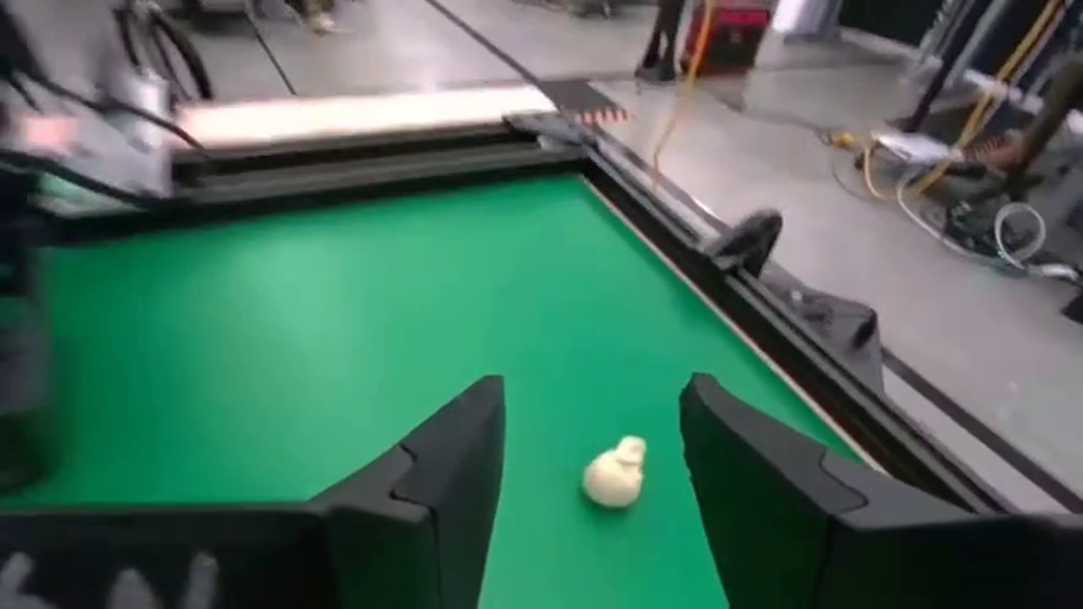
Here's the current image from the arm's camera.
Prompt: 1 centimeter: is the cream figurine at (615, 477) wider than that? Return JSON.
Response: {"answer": true}

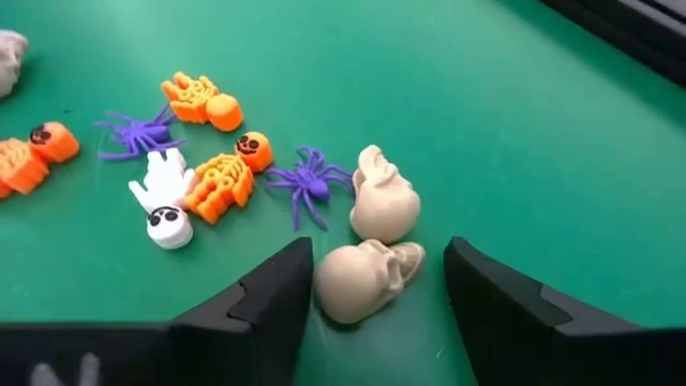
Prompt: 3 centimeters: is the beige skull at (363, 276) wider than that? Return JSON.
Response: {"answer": false}

